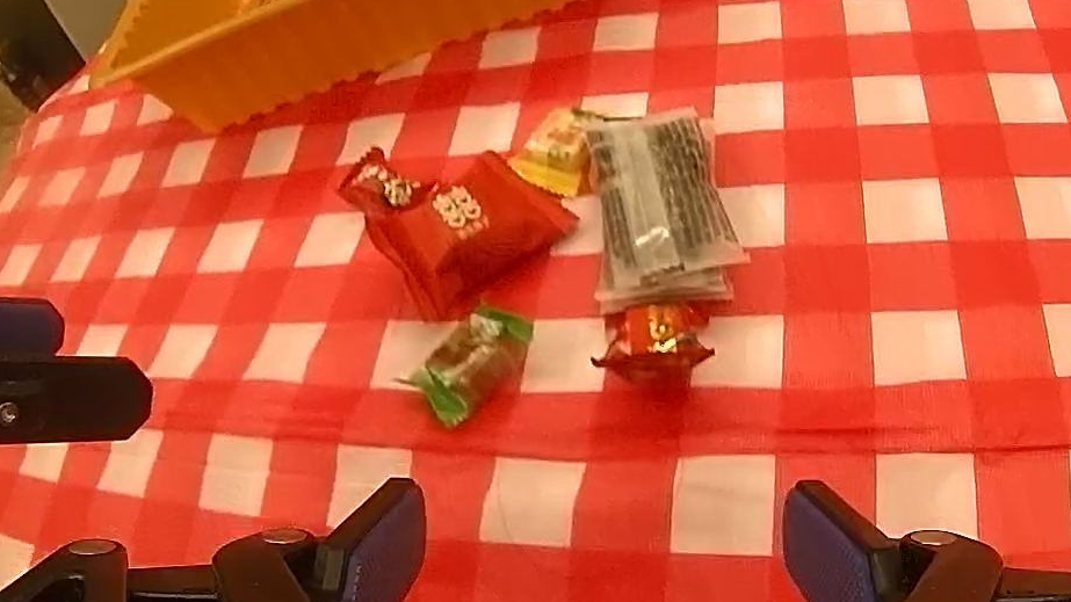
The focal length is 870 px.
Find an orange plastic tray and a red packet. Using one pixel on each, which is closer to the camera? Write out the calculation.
Orange plastic tray: at (195, 38), depth ≈ 34.7 cm
Red packet: at (478, 222), depth ≈ 29.6 cm
Compare the depths: 29.6 < 34.7
Closer to the camera: red packet
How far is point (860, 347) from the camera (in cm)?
25.6
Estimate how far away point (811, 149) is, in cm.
31.2
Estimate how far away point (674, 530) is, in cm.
23.2
